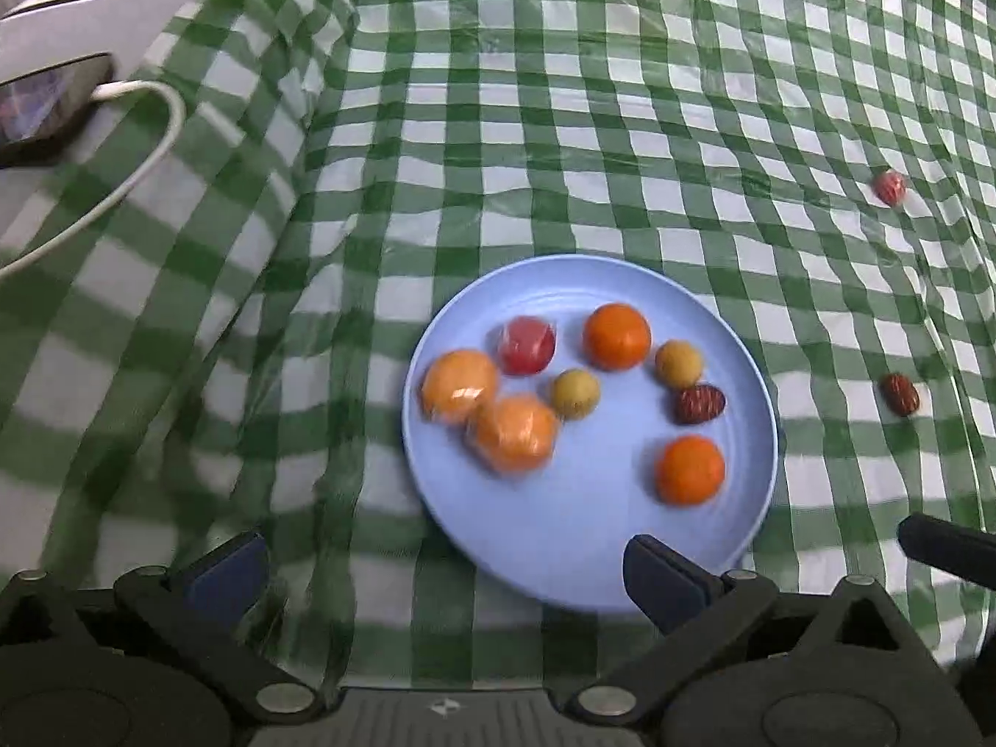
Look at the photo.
Input: Estimate how far the blue plate at x=553, y=531 lies from the orange fruit at x=614, y=331 in the physical scene. [centimeters] Leave out the unit.
Output: 11.0
Input: Quick check: width of the red fruit at x=529, y=338 (centimeters)? Leave out the unit.
Output: 3.1
